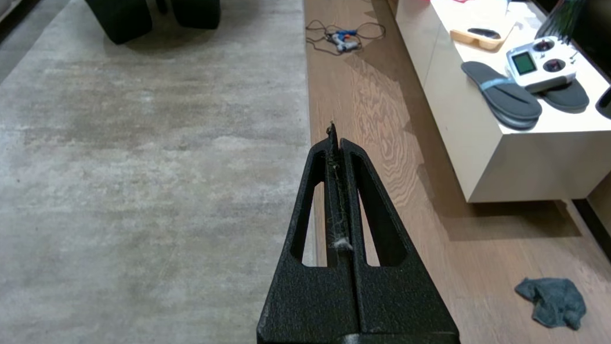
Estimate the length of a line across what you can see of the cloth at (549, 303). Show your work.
Real size ≈ 13.4 cm
Endpoints: (548, 327), (551, 278)
Size in the image = √((551 - 548)² + (327 - 278)²) = 49 px
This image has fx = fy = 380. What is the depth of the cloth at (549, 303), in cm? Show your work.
Distance = focal length × real size / size in the image = 380 × 13.4 / 49 = 103.9 cm
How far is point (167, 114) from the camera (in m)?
1.58
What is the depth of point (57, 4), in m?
2.22
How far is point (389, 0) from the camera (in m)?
2.16
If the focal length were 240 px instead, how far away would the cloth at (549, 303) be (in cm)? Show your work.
Distance = focal length × real size / size in the image = 240 × 13.4 / 49 = 65.6 cm
